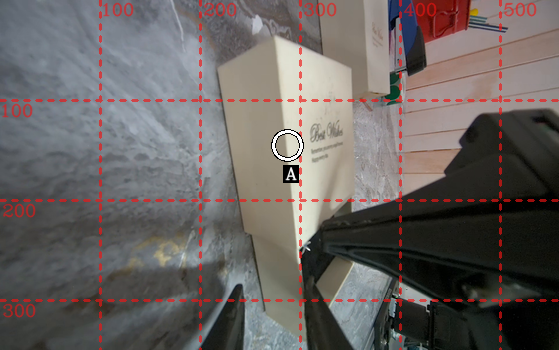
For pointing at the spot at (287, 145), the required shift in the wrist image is up.
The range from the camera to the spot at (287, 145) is 76 millimeters.
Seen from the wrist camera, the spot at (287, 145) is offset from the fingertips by 5 millimeters right.
